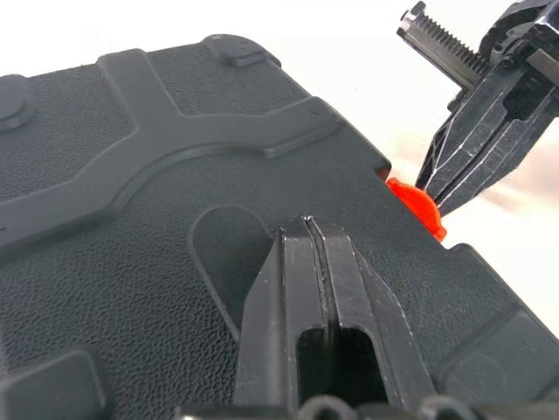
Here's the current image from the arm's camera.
the lid at <156, 262> camera distance - 9.3 centimetres
the surface at <183, 322> → the surface at <427, 206> length - 9.3 centimetres
the surface at <197, 394> z-depth - 7.7 centimetres
the surface at <500, 237> depth (from camera) - 19.2 centimetres
distance camera to the surface at <183, 322> - 8.6 centimetres
depth to the surface at <59, 272> - 8.8 centimetres
sensor-to-surface at <442, 59> distance - 15.4 centimetres
estimated depth of the surface at <427, 206> - 12.7 centimetres
